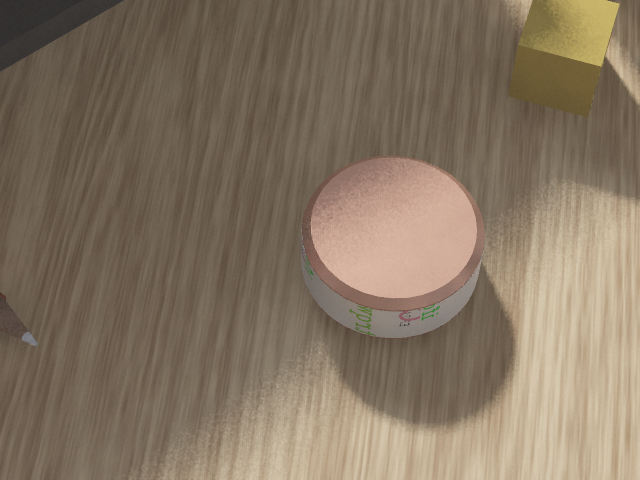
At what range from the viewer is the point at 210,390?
75.5cm

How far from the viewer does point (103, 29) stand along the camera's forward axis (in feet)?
2.84

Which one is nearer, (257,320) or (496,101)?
(257,320)

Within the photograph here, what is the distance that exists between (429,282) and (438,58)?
160 millimetres

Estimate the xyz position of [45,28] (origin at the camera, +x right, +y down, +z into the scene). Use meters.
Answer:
(-0.141, -0.109, 0.849)

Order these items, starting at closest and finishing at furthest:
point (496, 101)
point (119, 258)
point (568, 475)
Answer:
point (568, 475) < point (119, 258) < point (496, 101)

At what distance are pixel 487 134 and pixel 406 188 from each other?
8.0 cm

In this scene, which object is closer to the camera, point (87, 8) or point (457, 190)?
point (457, 190)

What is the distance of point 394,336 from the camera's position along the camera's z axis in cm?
76.5

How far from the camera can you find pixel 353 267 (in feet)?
2.46

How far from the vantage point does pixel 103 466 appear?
734mm

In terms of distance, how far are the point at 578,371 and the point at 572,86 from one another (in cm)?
15.1

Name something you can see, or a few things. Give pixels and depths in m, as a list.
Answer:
- cube (563, 53): 0.810 m

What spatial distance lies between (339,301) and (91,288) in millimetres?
121

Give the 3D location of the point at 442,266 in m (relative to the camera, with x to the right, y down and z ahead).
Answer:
(0.056, 0.012, 0.752)

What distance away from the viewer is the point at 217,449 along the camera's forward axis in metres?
0.74

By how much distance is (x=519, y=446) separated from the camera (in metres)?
0.74

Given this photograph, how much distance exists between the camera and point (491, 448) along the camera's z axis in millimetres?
743
